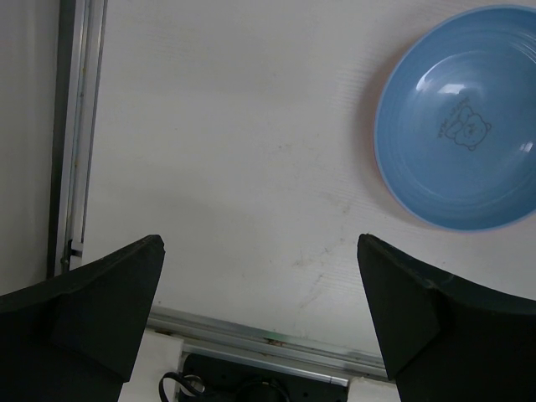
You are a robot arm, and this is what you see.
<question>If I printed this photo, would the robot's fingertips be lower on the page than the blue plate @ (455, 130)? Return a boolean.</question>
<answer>true</answer>
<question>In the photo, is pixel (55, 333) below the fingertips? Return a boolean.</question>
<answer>true</answer>
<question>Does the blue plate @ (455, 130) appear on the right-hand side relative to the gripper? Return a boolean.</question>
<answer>true</answer>
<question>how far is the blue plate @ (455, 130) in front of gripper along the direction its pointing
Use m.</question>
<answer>0.172</answer>
